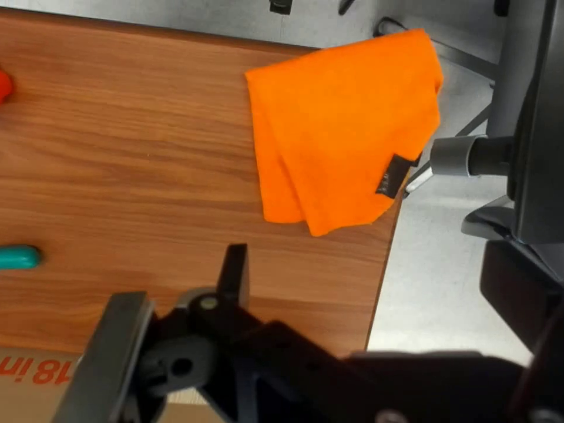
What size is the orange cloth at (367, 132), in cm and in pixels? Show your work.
Real span ≈ 16.6 cm
Endpoints: (256, 157), (439, 116)
Span in pixels = sqrt((439 - 256)^2 + (157 - 116)^2) = 188 px
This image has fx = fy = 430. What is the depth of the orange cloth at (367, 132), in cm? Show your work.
Depth = focal length * real span / span in pixels = 430 * 16.6 / 188 = 38.0 cm
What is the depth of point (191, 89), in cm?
37.6
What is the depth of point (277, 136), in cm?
38.3
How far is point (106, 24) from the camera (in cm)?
36.3
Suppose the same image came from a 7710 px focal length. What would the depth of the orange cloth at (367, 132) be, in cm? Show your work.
Depth = focal length * real span / span in pixels = 7710 * 16.6 / 188 = 680.8 cm
